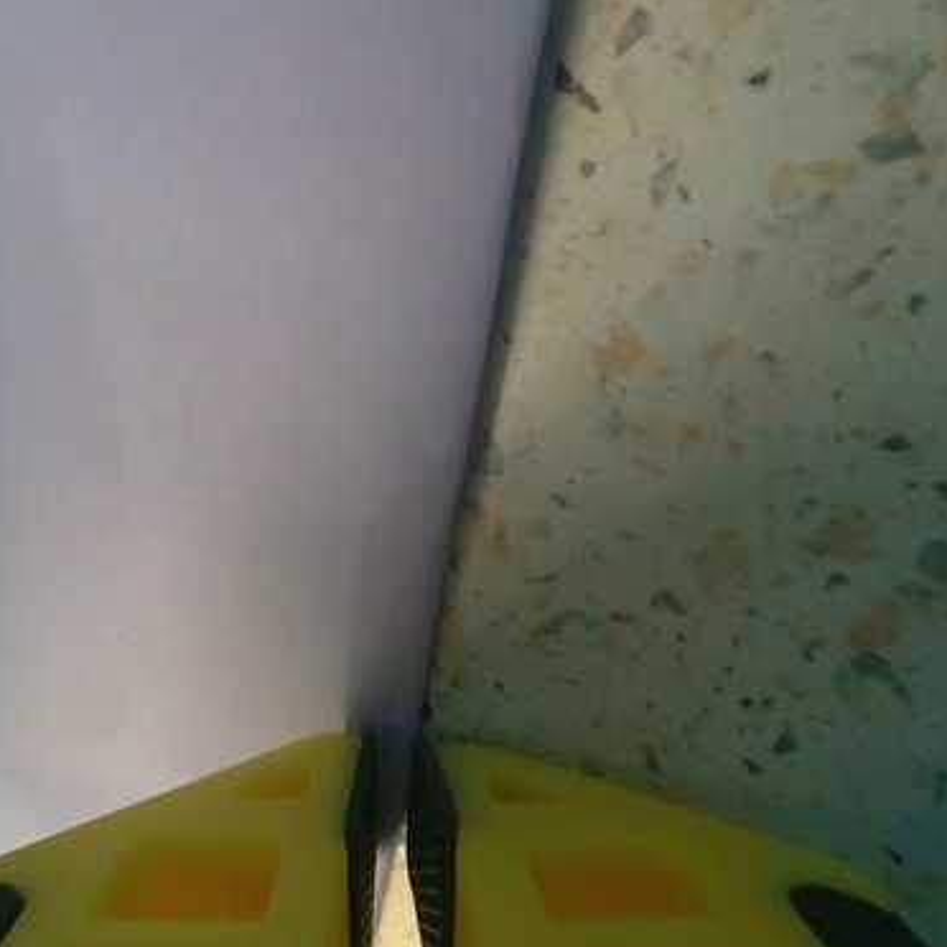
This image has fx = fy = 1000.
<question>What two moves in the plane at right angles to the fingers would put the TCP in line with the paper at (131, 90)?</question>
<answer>left: 2.3 centimetres / up: 5.9 centimetres</answer>
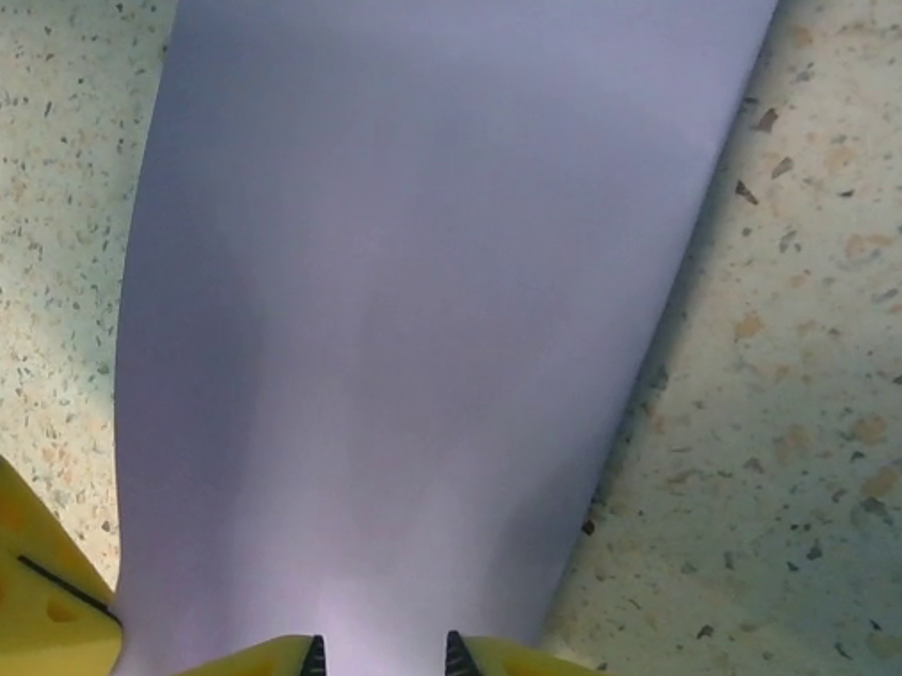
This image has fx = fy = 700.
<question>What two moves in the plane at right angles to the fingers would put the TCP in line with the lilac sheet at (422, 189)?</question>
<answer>right: 0.7 centimetres / up: 5.2 centimetres</answer>
